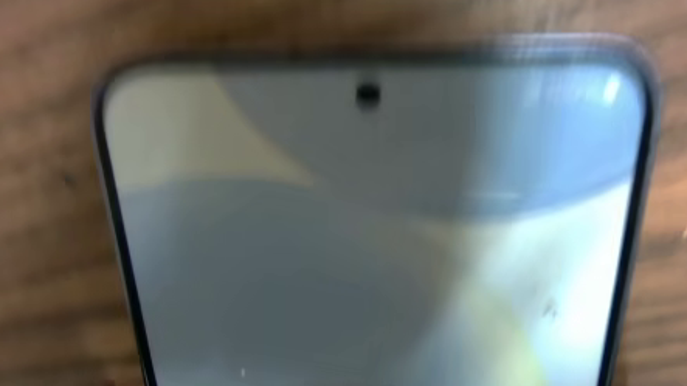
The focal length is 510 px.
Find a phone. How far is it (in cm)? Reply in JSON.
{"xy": [374, 202], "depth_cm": 7.2}
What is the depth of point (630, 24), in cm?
6.8
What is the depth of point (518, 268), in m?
0.076
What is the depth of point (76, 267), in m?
0.083
